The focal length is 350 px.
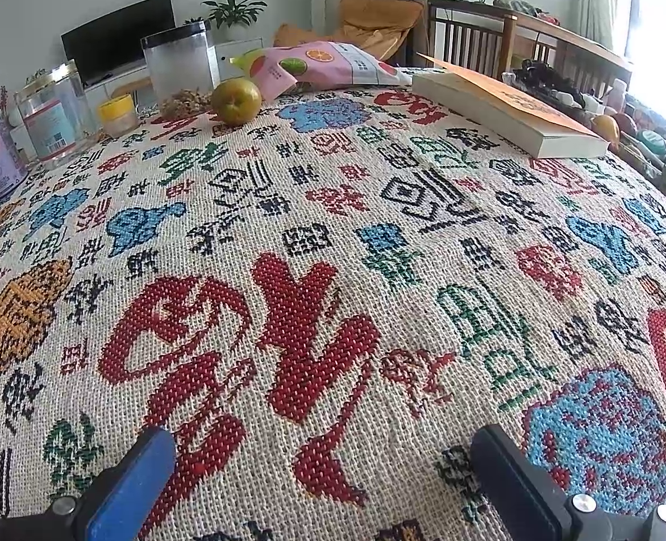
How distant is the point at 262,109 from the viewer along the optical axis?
347 mm

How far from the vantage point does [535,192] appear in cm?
22.0

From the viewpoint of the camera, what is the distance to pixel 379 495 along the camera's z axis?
0.091 m

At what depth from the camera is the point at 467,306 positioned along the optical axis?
5.75 inches

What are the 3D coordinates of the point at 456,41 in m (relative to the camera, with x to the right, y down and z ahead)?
(0.724, -1.391, 1.659)

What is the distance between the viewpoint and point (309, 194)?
8.30 inches

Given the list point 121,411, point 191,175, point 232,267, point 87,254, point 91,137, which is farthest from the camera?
point 91,137

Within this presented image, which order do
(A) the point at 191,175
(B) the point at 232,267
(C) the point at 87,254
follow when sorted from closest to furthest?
(B) the point at 232,267
(C) the point at 87,254
(A) the point at 191,175

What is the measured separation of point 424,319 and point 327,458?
2.70 inches

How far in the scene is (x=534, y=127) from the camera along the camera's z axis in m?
0.255

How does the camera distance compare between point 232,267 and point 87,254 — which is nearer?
point 232,267

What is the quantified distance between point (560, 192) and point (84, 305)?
1.063 feet

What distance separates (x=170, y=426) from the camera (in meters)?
0.109

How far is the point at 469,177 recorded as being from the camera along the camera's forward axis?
22.6cm

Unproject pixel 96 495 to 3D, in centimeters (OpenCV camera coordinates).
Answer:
(-5.9, 5.2, 5.8)

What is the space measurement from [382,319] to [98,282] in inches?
5.94

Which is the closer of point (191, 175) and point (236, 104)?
point (191, 175)

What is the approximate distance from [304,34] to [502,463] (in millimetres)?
2160

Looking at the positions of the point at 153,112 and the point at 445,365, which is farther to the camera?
the point at 153,112

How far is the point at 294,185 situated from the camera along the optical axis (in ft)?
0.726

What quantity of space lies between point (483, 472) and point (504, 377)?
4.2 centimetres

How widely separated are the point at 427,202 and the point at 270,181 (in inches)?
4.00

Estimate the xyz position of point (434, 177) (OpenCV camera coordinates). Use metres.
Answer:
(0.068, -0.064, 0.225)
